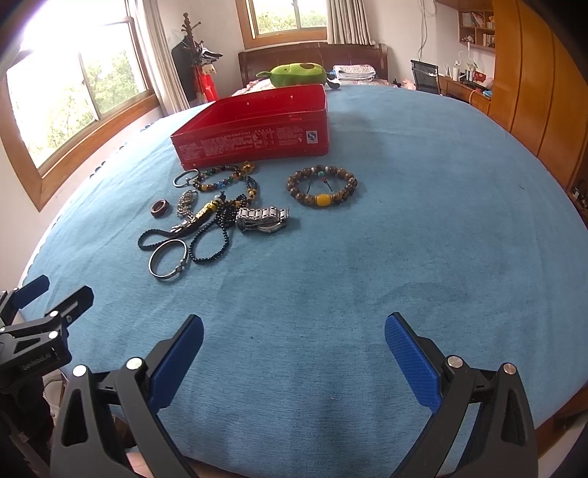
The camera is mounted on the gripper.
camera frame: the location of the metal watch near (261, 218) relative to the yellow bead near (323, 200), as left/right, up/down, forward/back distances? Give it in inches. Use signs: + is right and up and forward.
[-2.4, -0.8, -0.5]
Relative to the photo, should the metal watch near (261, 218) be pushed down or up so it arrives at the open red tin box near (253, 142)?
up
